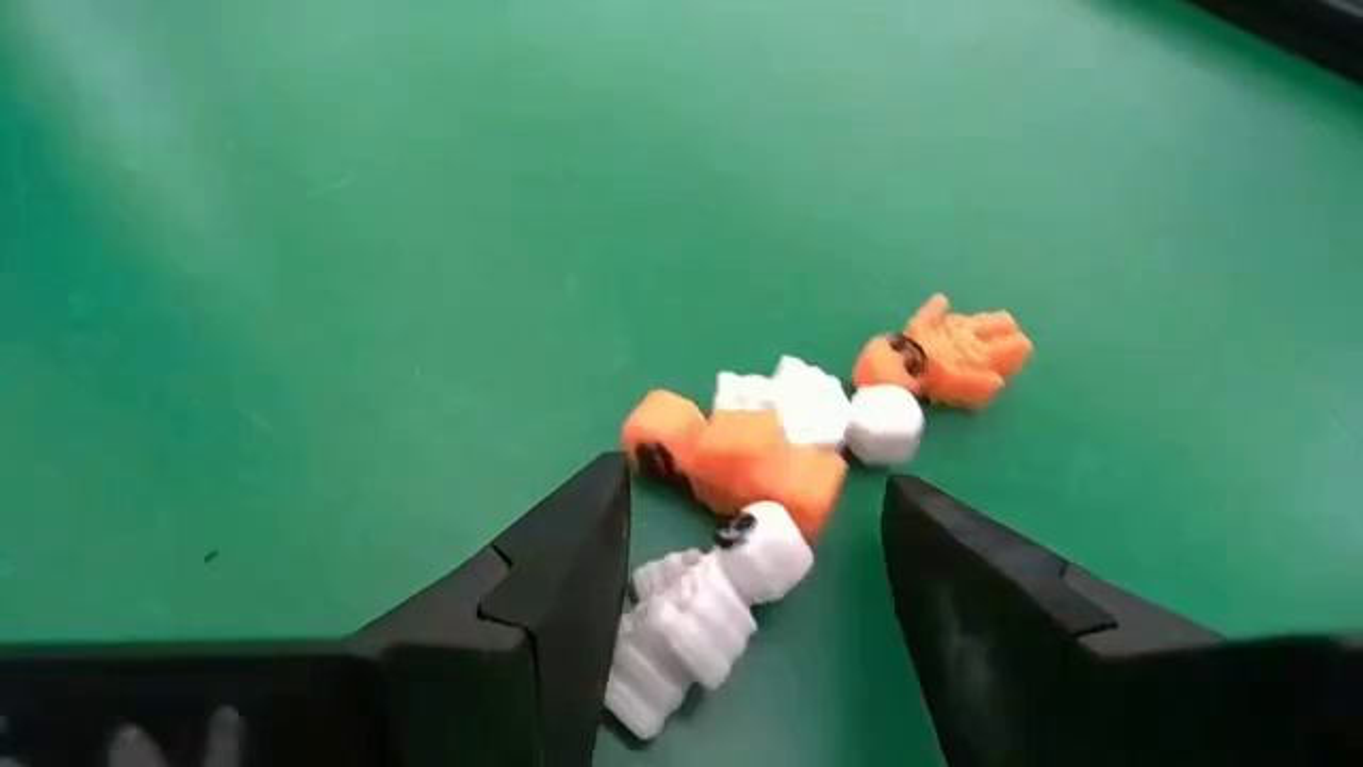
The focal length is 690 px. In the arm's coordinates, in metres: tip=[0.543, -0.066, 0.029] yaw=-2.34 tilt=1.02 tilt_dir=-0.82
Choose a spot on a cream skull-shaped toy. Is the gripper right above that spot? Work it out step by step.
Cream skull-shaped toy: at (688, 627)
Where the gripper would land: (750, 502)
Offset right in the picture ~ -0.010 m
Offset up in the picture ~ -0.020 m
Picture right, in the arm's axes = (cos(yaw), sin(yaw)) = (cos(-2.34), sin(-2.34)) = (-0.696, -0.718)
Picture up, in the arm's axes = (-sin(yaw), cos(yaw)) = (0.718, -0.696)
Move = offset right * picture right + offset up * picture up = -0.010 * (-0.696, -0.718) + (-0.020) * (0.718, -0.696) = (-0.007, 0.021) m
Goal = tip + move = (0.543, -0.066) + (-0.007, 0.021) = (0.536, -0.045) m
Length of the move = sqrt((-0.007)**2 + 0.021**2) = 0.022 m
Lined up (within 0.02 m)? 0.022 >= 0.02, so no
